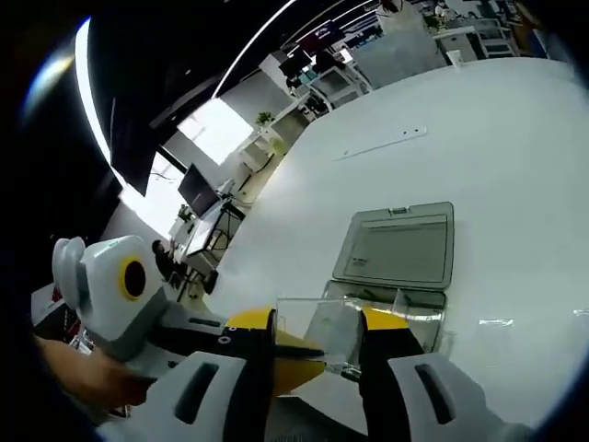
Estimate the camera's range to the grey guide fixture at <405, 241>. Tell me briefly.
From the viewpoint of this photo, the grey guide fixture at <405, 241> is 24.6 cm away.
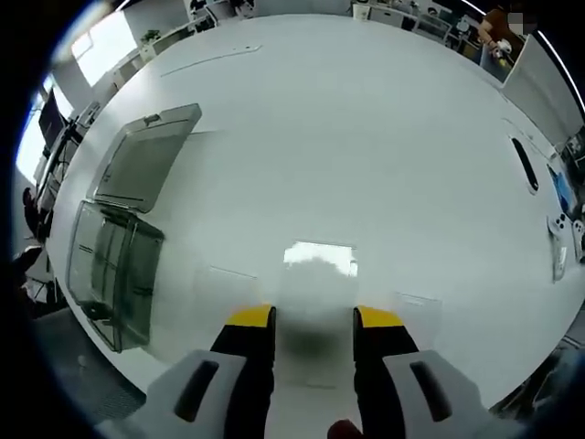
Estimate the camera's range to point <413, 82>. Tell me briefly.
From the viewpoint of this photo, point <413, 82> is 22.0 cm away.
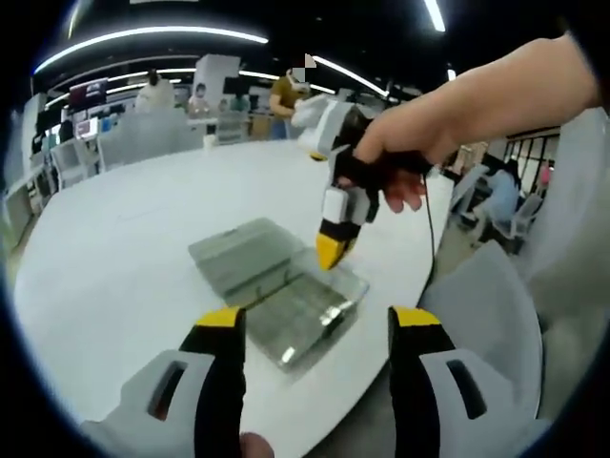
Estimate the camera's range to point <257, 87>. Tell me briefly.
From the viewpoint of this photo, point <257, 87> is 382.7 cm away.
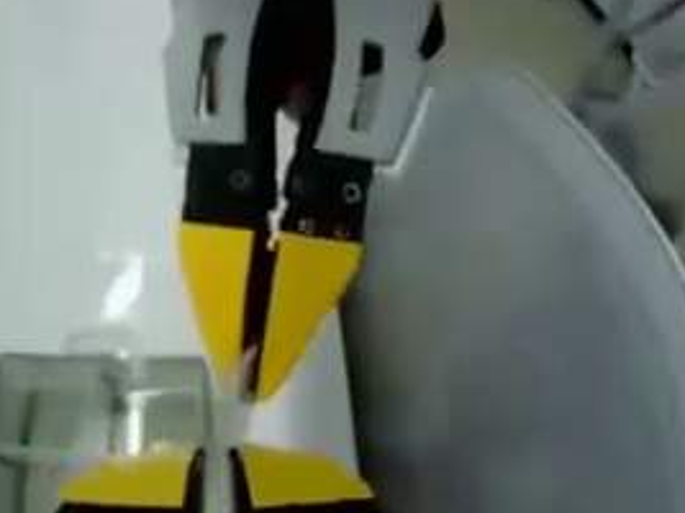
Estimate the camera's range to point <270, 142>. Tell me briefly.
From the viewpoint of this photo, point <270, 142> is 15.1 cm away.
